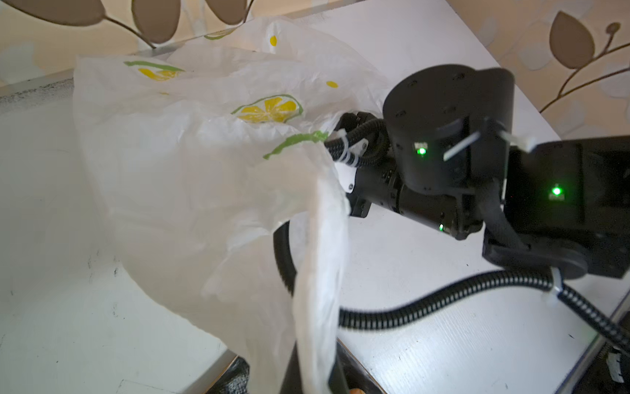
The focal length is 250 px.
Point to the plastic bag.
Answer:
[192, 175]

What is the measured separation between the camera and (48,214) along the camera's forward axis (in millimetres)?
295

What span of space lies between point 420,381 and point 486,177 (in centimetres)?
28.0

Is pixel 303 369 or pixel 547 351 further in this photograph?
pixel 547 351

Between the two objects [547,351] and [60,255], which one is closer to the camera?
[60,255]

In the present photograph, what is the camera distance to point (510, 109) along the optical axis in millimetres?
131

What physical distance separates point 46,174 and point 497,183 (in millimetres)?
474

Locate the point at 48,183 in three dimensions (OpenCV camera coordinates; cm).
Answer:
(-32.9, -1.5, 30.6)

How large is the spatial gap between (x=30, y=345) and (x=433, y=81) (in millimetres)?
436

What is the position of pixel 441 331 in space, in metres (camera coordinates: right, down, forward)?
(0.174, 0.173, 0.334)

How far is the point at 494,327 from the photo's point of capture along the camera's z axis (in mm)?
349

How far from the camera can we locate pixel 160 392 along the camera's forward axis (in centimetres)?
25.8

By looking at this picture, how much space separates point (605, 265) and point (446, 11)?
63.7cm

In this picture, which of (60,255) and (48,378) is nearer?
(48,378)

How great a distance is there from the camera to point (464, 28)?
0.576m

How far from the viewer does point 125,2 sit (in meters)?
0.354

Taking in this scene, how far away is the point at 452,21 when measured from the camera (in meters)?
0.578

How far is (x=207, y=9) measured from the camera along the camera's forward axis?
0.418 m
